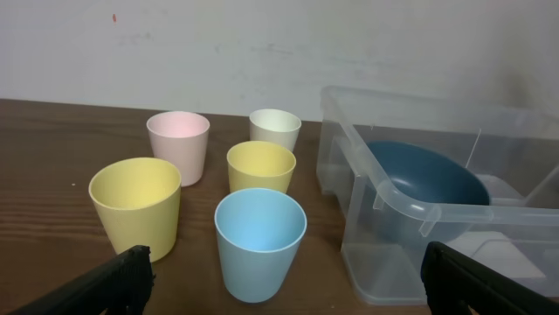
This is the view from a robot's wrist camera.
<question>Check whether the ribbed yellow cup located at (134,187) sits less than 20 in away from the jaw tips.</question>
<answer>Yes.</answer>
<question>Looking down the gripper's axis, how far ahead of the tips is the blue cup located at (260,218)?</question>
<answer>~15.1 cm.</answer>
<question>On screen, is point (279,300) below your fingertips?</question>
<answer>Yes.</answer>
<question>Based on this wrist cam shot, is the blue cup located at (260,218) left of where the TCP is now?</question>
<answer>Yes.</answer>
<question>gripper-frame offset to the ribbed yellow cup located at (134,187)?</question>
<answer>15.1 cm to the left; 8.4 cm down; 17.8 cm forward.</answer>
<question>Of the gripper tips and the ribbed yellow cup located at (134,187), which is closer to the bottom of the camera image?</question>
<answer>The gripper tips.</answer>
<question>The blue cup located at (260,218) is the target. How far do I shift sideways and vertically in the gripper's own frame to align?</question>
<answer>2.0 cm to the left; 10.2 cm down.</answer>
